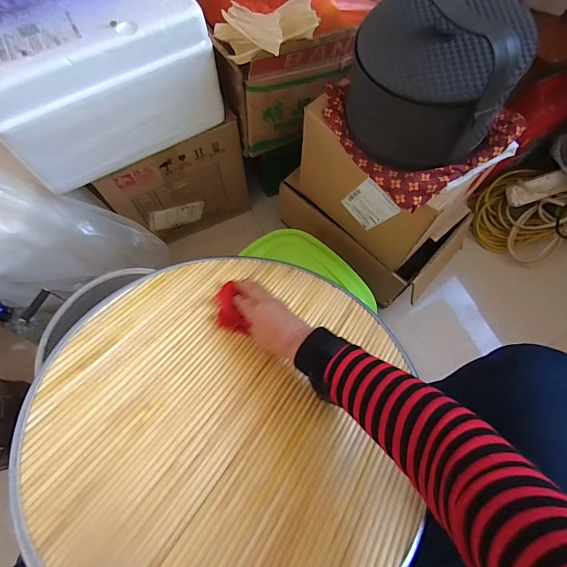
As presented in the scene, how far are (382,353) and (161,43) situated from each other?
1.911 ft

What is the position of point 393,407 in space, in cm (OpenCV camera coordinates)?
(11.3, 12.6, 38.3)

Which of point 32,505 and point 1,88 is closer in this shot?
point 32,505

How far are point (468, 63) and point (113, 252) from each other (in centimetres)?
77.8

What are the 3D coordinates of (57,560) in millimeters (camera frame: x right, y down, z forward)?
(-222, 272, 378)

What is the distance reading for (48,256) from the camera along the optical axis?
2.346ft

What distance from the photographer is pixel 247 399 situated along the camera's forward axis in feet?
1.71

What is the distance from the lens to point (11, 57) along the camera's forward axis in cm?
48.4

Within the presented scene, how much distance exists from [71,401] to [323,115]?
21.45 inches

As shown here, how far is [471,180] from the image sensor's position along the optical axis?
1.836ft

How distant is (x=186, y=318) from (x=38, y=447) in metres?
0.24

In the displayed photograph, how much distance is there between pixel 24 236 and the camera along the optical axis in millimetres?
644

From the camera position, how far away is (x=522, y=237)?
974 mm

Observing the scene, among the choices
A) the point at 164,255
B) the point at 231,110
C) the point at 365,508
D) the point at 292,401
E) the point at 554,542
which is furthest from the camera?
the point at 164,255

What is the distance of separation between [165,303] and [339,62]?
0.52 m

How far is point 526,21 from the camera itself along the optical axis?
16.78 inches

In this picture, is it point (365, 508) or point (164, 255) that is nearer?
point (365, 508)

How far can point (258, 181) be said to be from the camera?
3.328 feet

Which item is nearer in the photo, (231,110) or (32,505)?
(32,505)

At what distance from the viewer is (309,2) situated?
21.10 inches

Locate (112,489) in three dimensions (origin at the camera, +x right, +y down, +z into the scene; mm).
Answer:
(-191, 230, 426)

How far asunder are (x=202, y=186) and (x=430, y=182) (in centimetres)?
51.7

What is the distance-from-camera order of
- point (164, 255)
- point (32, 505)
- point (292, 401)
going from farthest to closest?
point (164, 255) → point (292, 401) → point (32, 505)
